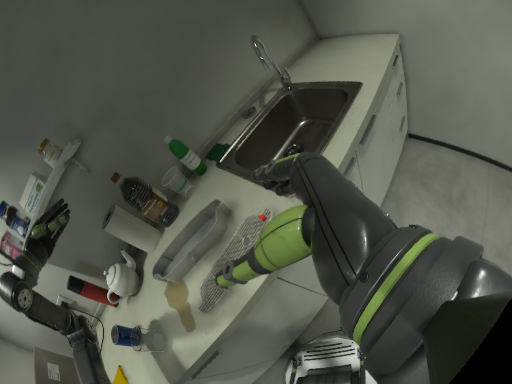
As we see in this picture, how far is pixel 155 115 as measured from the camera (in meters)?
0.69

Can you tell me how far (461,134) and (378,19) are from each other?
3.289 feet

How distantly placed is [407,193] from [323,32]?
1291mm

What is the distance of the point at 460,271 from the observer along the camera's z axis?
0.03 meters

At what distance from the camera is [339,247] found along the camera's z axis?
0.238 ft

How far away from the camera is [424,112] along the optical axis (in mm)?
1002

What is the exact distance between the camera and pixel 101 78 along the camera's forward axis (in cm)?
49.3

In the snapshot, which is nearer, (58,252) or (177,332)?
(177,332)

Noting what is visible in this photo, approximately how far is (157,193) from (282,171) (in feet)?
2.16

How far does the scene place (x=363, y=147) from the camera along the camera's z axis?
0.62 m

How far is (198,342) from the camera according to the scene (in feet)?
1.31

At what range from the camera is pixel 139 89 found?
24.05 inches

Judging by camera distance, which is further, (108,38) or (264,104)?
(264,104)

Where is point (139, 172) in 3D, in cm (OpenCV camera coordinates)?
(-48.5, -8.1, 72.4)

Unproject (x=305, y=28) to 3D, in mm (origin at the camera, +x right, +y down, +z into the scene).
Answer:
(344, -1135, 1014)

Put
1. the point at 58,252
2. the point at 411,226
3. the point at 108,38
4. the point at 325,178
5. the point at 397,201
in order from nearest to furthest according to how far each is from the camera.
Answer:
1. the point at 411,226
2. the point at 325,178
3. the point at 108,38
4. the point at 58,252
5. the point at 397,201

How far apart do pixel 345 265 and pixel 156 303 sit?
713mm

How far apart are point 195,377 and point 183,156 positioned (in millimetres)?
791

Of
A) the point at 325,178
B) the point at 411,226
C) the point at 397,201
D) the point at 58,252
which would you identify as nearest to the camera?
the point at 411,226

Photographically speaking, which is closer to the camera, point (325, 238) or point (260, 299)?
point (325, 238)

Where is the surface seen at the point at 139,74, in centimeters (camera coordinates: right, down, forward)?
(-45.7, -46.1, 58.6)

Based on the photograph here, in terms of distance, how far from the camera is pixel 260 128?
82.1cm

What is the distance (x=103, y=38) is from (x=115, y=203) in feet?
2.24
